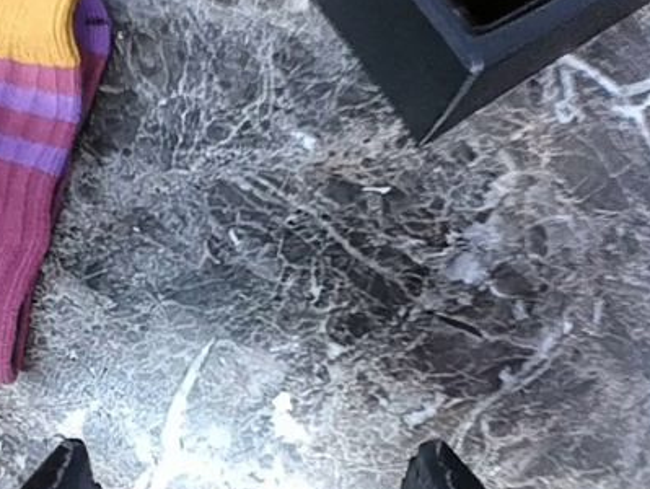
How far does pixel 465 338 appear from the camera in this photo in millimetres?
184

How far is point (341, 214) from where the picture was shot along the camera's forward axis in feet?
0.61

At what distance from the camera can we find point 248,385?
183 mm

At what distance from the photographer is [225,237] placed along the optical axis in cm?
18.5

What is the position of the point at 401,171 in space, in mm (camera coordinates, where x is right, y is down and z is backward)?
(26, -24, -186)

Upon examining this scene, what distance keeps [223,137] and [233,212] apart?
2.6 centimetres

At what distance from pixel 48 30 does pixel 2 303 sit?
0.314 feet

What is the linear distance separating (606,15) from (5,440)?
0.26 m

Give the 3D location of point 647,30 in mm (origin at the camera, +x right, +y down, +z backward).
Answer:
(130, -85, -188)

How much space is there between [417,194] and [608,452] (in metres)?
0.12

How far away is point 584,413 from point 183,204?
161 millimetres

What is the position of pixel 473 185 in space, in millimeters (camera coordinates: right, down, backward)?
(51, -20, -186)

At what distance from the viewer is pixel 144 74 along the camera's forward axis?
18.7cm

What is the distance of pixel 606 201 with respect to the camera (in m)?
0.18

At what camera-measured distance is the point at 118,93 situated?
0.19 m

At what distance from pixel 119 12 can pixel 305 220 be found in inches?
4.16

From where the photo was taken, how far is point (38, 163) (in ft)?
0.56

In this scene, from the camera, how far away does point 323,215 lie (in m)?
0.18
